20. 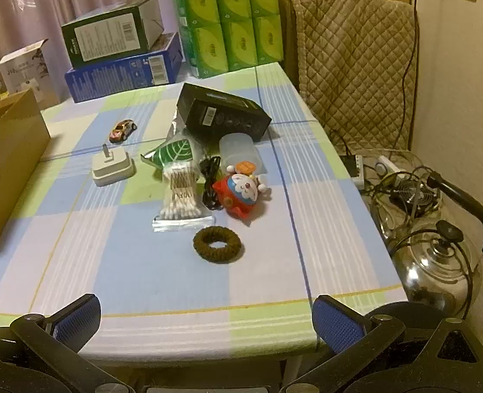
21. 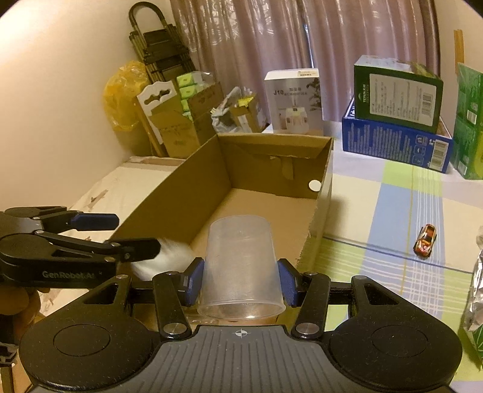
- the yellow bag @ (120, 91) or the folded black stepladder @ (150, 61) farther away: the folded black stepladder
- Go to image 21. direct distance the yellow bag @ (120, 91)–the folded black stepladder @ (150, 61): 43 cm
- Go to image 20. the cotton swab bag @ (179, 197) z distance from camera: 38 cm
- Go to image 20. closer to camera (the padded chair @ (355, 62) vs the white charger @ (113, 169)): the white charger
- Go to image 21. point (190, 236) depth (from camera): 38 cm
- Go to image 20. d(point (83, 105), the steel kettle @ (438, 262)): 86 cm
